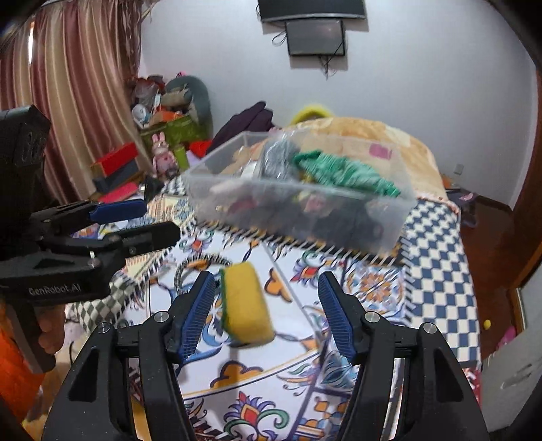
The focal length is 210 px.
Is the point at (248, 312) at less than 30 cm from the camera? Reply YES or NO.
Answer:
YES
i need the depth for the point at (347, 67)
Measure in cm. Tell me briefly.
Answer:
The point at (347, 67) has a depth from the camera of 107.1 cm.
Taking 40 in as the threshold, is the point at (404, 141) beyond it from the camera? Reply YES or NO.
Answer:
NO
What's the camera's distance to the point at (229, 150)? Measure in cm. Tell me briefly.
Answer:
Along the camera's viewing axis, the point at (229, 150) is 31.0 cm out.
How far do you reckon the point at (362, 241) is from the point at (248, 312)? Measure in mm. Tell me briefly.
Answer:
The distance from the point at (362, 241) to the point at (248, 312) is 134 mm.
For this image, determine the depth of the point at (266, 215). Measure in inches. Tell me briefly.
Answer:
From the viewpoint of this photo, the point at (266, 215) is 9.2 in away.
